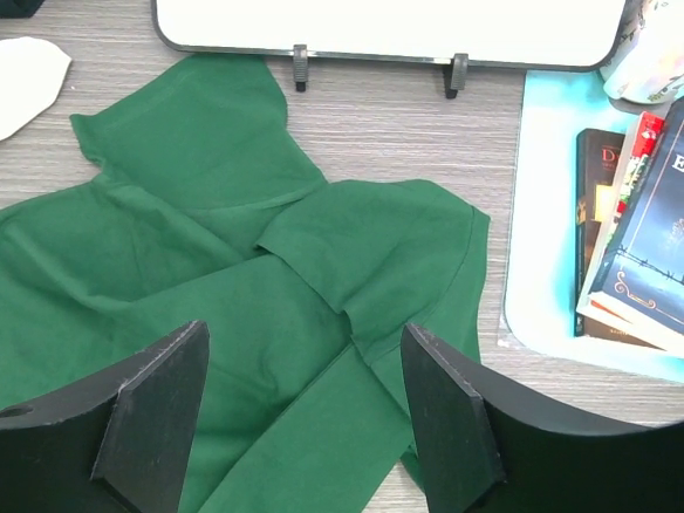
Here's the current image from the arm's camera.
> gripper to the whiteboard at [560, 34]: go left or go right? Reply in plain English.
Right, judging by the image.
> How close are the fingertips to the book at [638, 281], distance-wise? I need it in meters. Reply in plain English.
0.319 m.
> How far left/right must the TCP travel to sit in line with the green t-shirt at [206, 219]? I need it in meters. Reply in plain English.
About 0.087 m to the left.
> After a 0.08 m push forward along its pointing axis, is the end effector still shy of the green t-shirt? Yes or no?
yes
